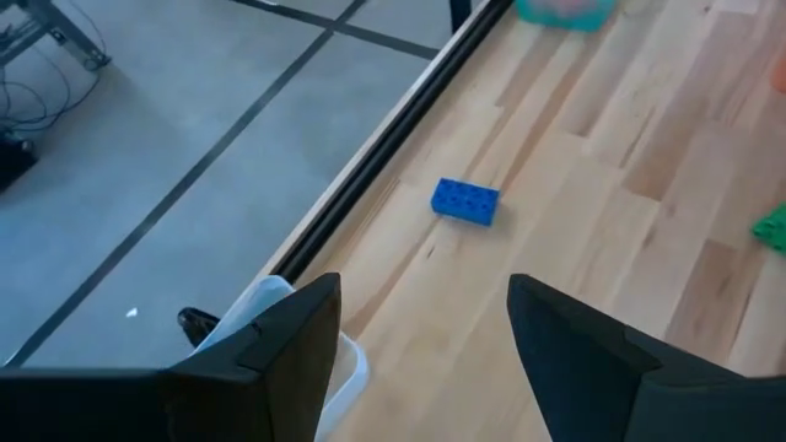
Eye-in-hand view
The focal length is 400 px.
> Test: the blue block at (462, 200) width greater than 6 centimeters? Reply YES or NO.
NO
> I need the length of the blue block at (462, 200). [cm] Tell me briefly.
Approximately 6.4 centimeters.
